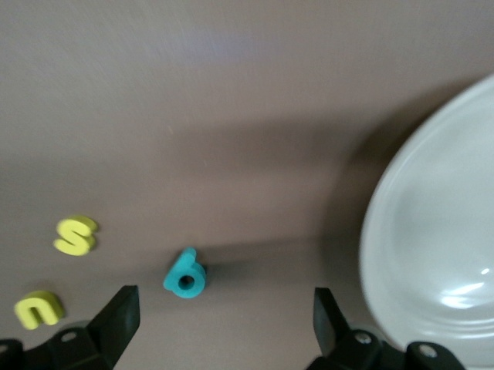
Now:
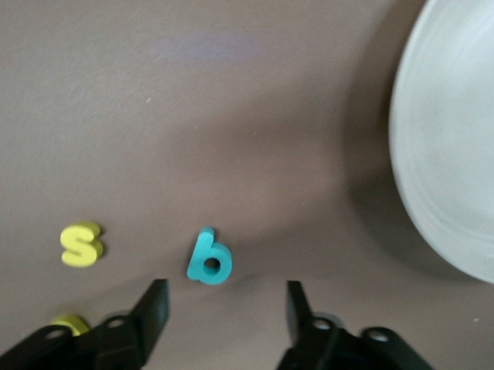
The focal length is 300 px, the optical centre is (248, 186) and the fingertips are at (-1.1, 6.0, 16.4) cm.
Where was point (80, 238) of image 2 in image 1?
[76, 232]
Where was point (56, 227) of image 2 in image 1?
[56, 214]
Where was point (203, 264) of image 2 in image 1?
[179, 278]
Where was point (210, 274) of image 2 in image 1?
[183, 288]
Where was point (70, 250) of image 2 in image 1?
[64, 239]
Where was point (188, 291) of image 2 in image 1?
[161, 298]
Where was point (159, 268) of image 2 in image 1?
[140, 269]
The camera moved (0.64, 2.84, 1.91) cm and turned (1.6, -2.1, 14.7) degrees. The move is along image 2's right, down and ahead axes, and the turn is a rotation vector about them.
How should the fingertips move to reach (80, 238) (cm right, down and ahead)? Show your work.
In image 1: (76, 232)
Lens distortion: small
With the camera's turn undone = (76, 232) rotated by (-1.6, 2.1, -14.7) degrees = (107, 280)
Disparity in y = 280 - 238 = 42 px
Pixels from centre = 280 - 186 = 94 px
Depth = (focal length * move down - pixels from centre * move ahead) / disparity = (300 * 2.84 - 94 * 1.91) / 42 = (852 - 179.54) / 42 = 672.46 / 42 = 16.0 cm
Right of the camera = (x - centre x) * depth / focal length = (80 - 248) * 16.0 / 300 = -9.0 cm
Down from the camera = (y - centre y) * depth / focal length = (238 - 186) * 16.0 / 300 = 2.8 cm
From the fingertips = (right, down, depth) - fingertips = (-9.0, 2.8, 16.0) - (-1.1, 6.0, 16.4) = (-7.9, -3.2, -0.4) cm
Between the fingers? no
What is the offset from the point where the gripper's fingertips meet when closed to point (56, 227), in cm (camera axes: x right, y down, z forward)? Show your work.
In image 1: (56, 214)
Lens distortion: small
With the camera's turn undone = (56, 214) rotated by (-1.6, 2.1, -14.7) degrees = (84, 267)
Disparity in y = 267 - 227 = 40 px
Pixels from centre = 267 - 186 = 81 px
Depth = (focal length * move down - pixels from centre * move ahead) / disparity = (300 * 2.84 - 81 * 1.91) / 40 = (852 - 154.71) / 40 = 697.29 / 40 = 17.4 cm
Right of the camera: about -11.3 cm
Down from the camera: about 2.4 cm
From the fingertips = (right, down, depth) - fingertips = (-11.3, 2.4, 17.4) - (-1.1, 6.0, 16.4) = (-10.2, -3.6, 1.0) cm
Between the fingers? no
